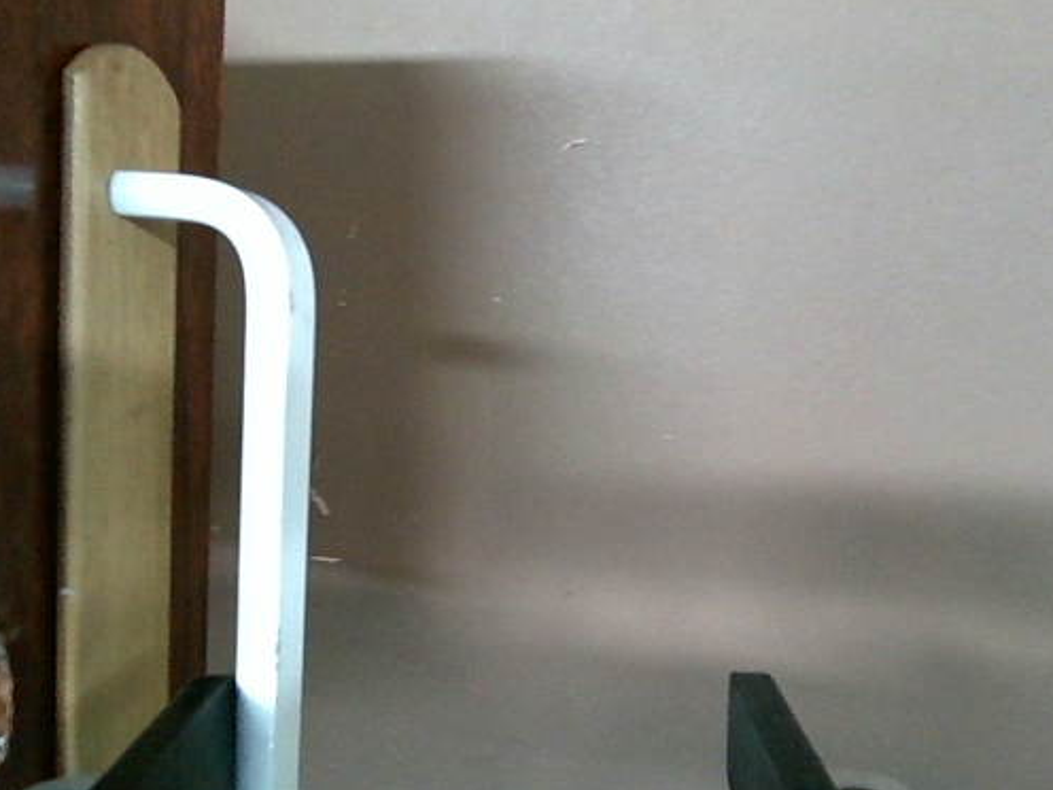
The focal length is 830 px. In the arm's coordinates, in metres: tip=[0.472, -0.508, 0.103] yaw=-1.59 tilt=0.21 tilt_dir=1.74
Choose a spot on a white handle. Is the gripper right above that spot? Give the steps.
White handle: at (274, 262)
Spot straight below the gripper: (578, 526)
Error right in the image ~ -0.026 m
Error up in the image ~ 0.086 m
Image right, in the arm's axes = (cos(yaw), sin(yaw)) = (cos(-1.59), sin(-1.59)) = (-0.019, -1.000)
Image up, in the arm's axes = (-sin(yaw), cos(yaw)) = (1.000, -0.019)
Move = error right * image right + error up * image up = -0.026 * (-0.019, -1.000) + 0.086 * (1.000, -0.019) = (0.086, 0.024) m
New position = tip + move = (0.472, -0.508) + (0.086, 0.024) = (0.558, -0.484) m
Distance to move = sqrt(0.086**2 + 0.024**2) = 0.089 m
Lined up (within 0.02 m)? 0.089 >= 0.02, so no
